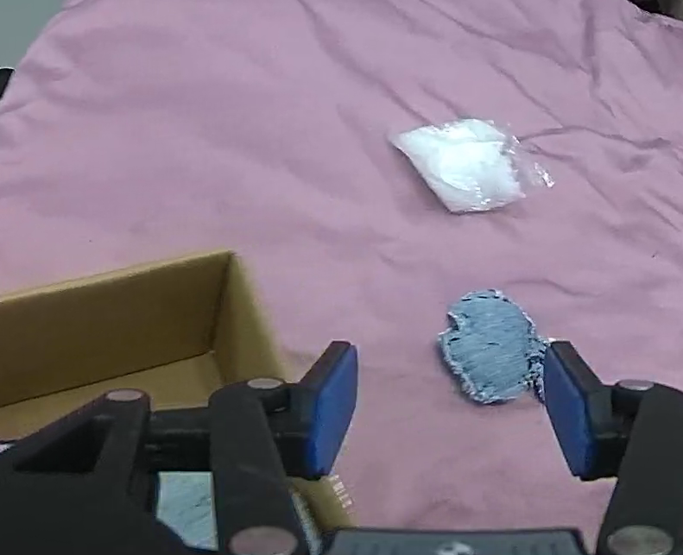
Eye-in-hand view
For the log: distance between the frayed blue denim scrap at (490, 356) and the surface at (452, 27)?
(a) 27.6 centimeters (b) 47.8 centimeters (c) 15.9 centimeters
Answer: a
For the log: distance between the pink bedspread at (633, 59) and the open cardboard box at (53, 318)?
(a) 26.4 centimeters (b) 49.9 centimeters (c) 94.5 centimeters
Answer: b
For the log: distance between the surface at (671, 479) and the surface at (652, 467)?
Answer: 0.4 centimeters
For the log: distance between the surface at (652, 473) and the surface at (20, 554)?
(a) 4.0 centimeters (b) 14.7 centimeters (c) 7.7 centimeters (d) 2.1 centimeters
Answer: c
